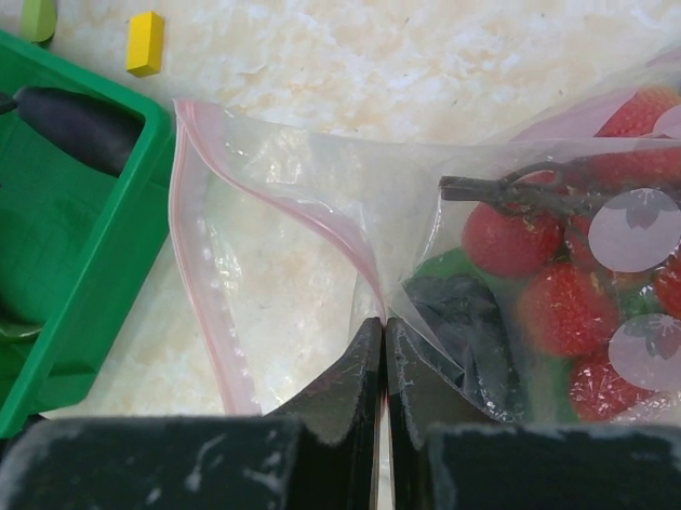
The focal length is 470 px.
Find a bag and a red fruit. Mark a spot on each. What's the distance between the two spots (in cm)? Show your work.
Bag: at (609, 256), depth ≈ 16.8 cm
Red fruit: at (564, 310), depth ≈ 17.4 cm
Offset across the image ≈ 2.4 cm
Depth offset = 17.4 - 16.8 = 0.6 cm
Total distance = sqrt(offset across the image^2 + depth offset^2) = sqrt(2.4^2 + 0.6^2) = 2.5 cm
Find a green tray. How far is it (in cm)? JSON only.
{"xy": [65, 232], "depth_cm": 39.2}
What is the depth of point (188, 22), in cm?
38.8
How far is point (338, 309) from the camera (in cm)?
30.1
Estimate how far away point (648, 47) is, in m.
0.265
